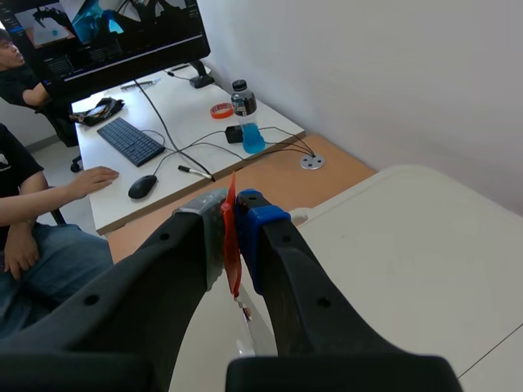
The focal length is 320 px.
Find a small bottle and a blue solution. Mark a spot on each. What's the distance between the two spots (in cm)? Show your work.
Small bottle: pixel (243, 100), depth: about 90.7 cm
Blue solution: pixel (253, 140), depth: about 101.8 cm
Offset across the image: about 10.1 cm
Depth offset = 101.8 - 90.7 = 11.1 cm
Straight-line distance = sqrt(offset across the image^2 + depth offset^2) = sqrt(10.1^2 + 11.1^2) = 15.0 cm
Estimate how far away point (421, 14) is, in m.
0.557
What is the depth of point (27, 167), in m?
1.134
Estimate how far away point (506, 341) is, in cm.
31.9
